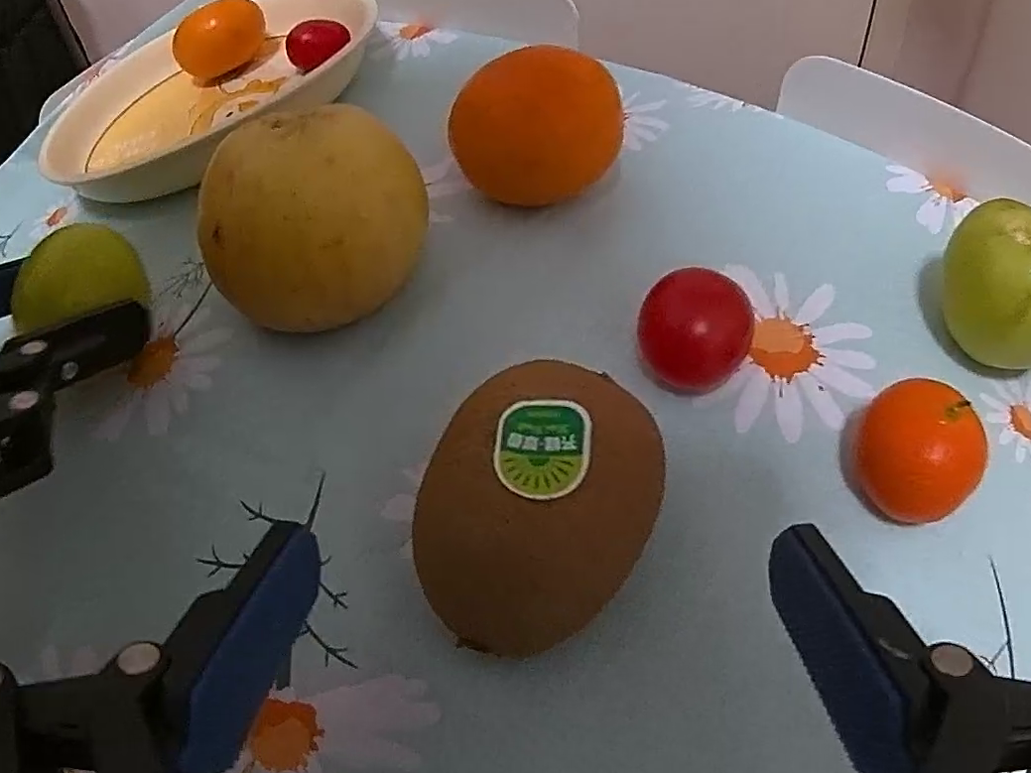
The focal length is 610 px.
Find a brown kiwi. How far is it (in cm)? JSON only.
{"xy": [539, 505], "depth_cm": 10.8}
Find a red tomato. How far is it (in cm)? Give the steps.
Position in the image: (694, 328)
Edges: (666, 388), (723, 273)
Apparent span = sqrt((723 - 666)^2 + (388 - 273)^2) = 128 px
True span: about 3.3 cm
Depth = focal length * true span / apparent span = 610 * 3.3 / 128 = 15.7 cm
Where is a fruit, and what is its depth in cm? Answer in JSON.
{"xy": [78, 277], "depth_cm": 14.4}
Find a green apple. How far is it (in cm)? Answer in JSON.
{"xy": [1011, 282], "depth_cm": 13.5}
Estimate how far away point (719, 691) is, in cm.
11.7
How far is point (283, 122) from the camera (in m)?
0.154
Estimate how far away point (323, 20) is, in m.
0.275
